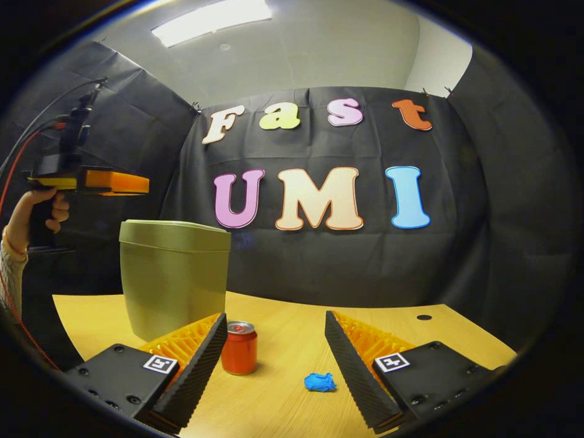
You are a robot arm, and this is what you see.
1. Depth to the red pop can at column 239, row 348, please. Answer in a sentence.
The distance between the camera and the red pop can at column 239, row 348 comes out to 0.240 m.
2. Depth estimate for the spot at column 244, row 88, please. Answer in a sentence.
Looking through the camera, the spot at column 244, row 88 is about 1.394 m away.
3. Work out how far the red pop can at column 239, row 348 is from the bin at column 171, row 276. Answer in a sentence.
As the crow flies, the red pop can at column 239, row 348 to the bin at column 171, row 276 is 0.173 m.
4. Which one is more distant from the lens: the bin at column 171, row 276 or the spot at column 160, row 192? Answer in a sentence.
Between the bin at column 171, row 276 and the spot at column 160, row 192, the one lying at greater depth is the spot at column 160, row 192.
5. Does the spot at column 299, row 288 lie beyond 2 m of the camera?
no
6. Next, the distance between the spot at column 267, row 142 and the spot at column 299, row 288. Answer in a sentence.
From the spot at column 267, row 142 to the spot at column 299, row 288 it is 0.838 m.
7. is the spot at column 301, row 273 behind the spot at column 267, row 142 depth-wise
no
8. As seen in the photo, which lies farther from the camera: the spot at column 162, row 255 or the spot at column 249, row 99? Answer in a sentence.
Comparing the spot at column 249, row 99 and the spot at column 162, row 255, the more distant object is the spot at column 249, row 99.
